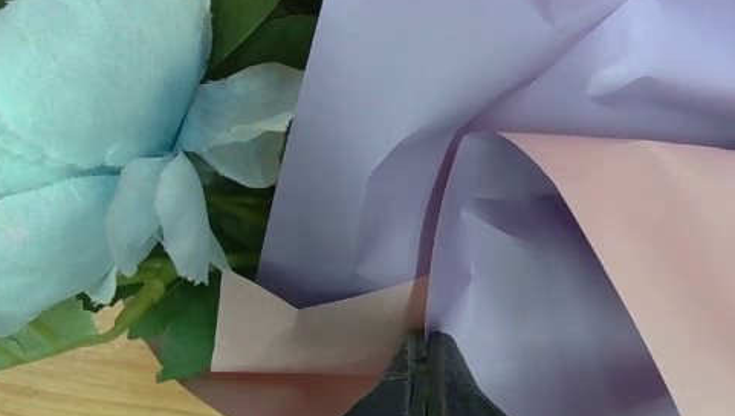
<question>Where along the depth axis is the point at (450, 175), counting from the camera? (Unit: centimeters) Round it. Format: JSON</question>
<answer>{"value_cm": 14}</answer>
<question>How much distance separates the camera from the point at (506, 320)? (Unit: centimeters) Round it. Format: JSON</question>
<answer>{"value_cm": 15}</answer>
<question>please estimate depth for the point at (344, 16)
(Unit: centimeters) Round it. Format: JSON</question>
<answer>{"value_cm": 12}</answer>
<question>Which one is more in the foreground, the point at (211, 328) or the point at (410, 16)? Format: JSON</question>
<answer>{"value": "point at (410, 16)"}</answer>
<question>How far is the point at (116, 8) from me, looking through this camera? (Unit: centimeters) Round it. Format: JSON</question>
<answer>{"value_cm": 11}</answer>
